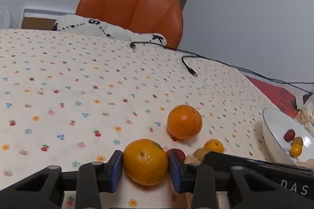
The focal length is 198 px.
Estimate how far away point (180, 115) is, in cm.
21.8
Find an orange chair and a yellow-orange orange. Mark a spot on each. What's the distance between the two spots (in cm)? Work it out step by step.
Orange chair: at (132, 8), depth ≈ 82.9 cm
Yellow-orange orange: at (145, 165), depth ≈ 13.8 cm
Gap across the image ≈ 50.7 cm
Depth gap = 82.9 − 13.8 = 69.1 cm
Straight-line distance = √(gap across the image² + depth gap²) = √(50.7² + 69.1²) = 85.7 cm
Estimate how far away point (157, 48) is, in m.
0.50
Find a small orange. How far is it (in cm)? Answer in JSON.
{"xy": [214, 145], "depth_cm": 21.1}
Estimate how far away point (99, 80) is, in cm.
28.0
